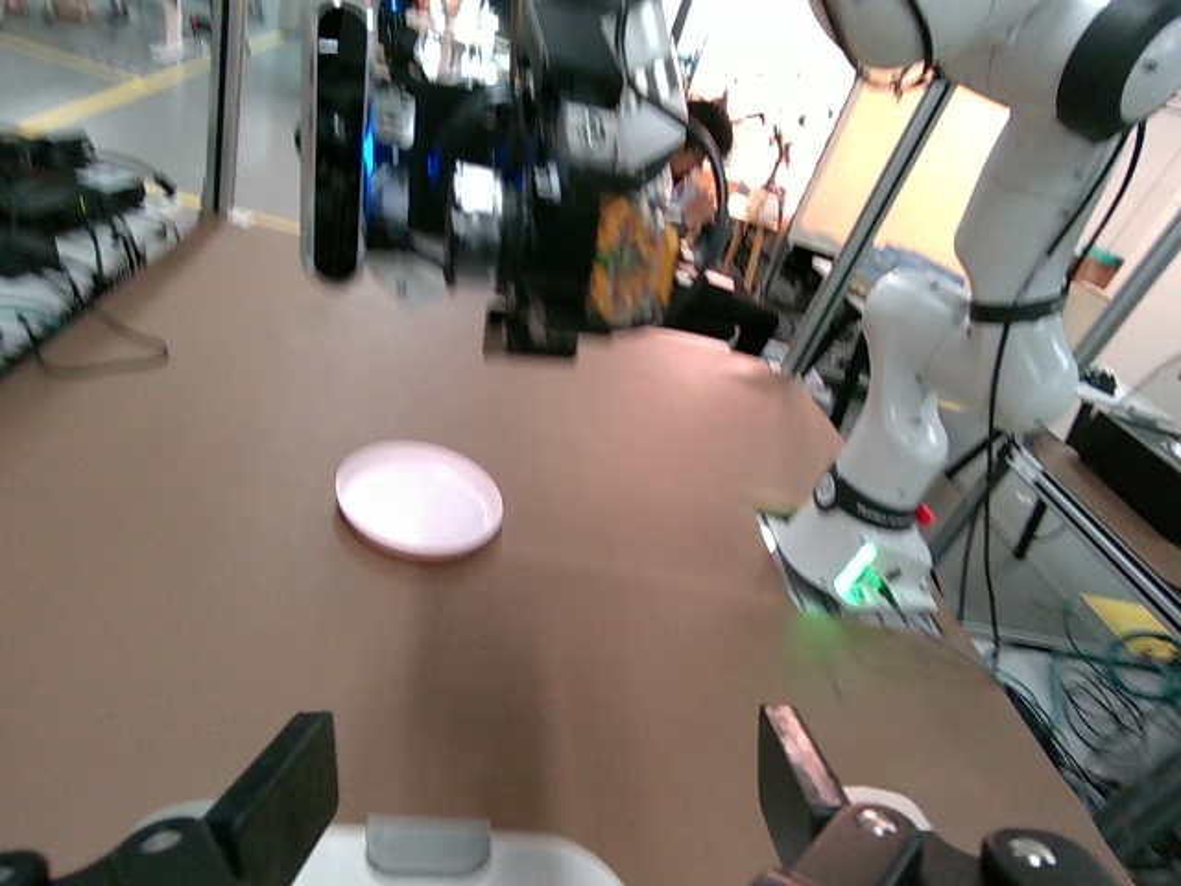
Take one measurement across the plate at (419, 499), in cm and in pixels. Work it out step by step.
Actual size ≈ 18.6 cm
Edge pixels: (338, 501), (501, 501)
Apparent size = 501 − 338 = 163 px
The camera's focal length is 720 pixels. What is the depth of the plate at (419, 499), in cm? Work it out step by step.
Depth = focal length × actual size ÷ apparent size = 720 × 18.6 ÷ 163 = 82.2 cm
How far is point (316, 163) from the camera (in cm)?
31.2
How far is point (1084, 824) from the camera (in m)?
0.761
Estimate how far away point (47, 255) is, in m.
0.992
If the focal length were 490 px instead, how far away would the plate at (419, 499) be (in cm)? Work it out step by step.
Depth = focal length × actual size ÷ apparent size = 490 × 18.6 ÷ 163 = 55.9 cm
